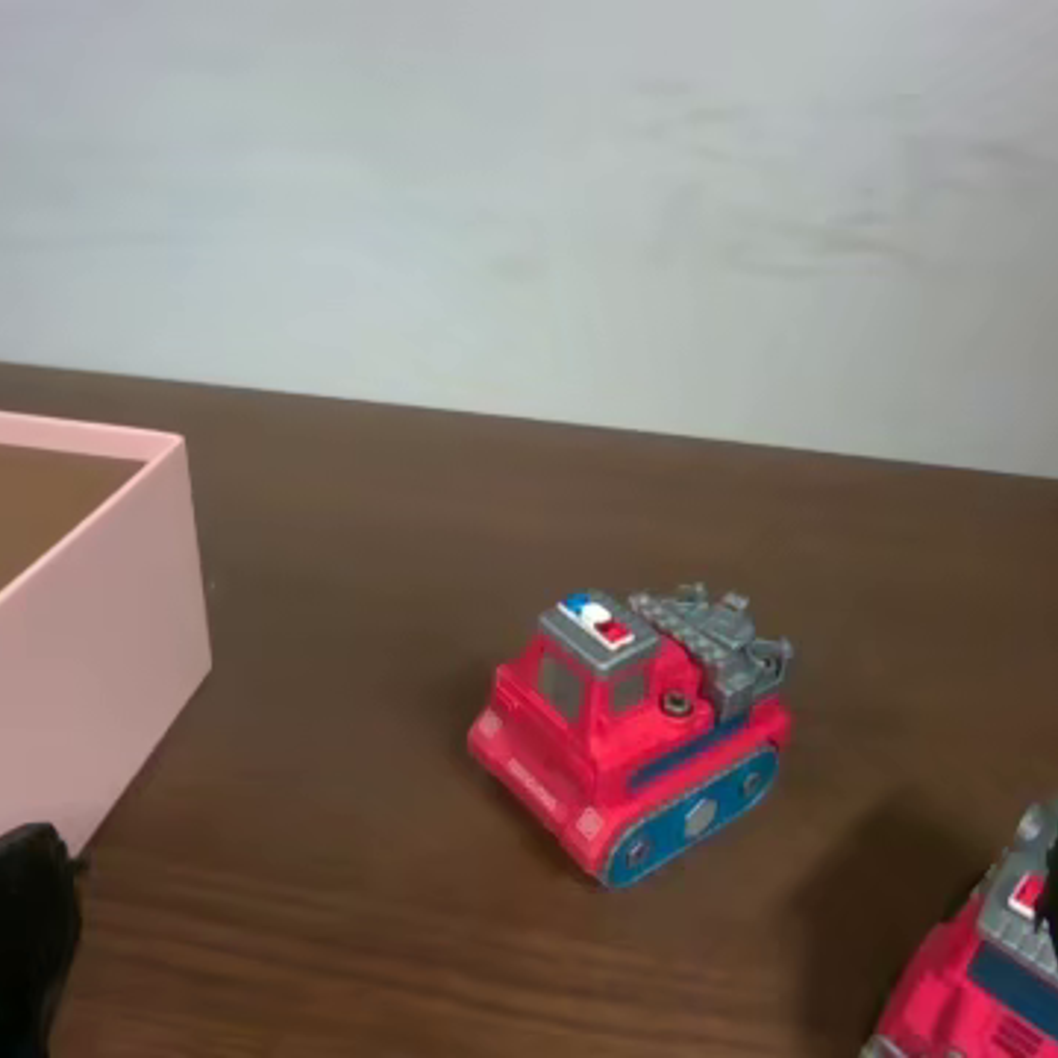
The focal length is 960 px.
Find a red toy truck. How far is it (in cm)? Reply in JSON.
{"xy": [633, 724], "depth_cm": 28.9}
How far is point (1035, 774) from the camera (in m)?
0.362
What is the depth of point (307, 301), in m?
0.608
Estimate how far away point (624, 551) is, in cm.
48.6
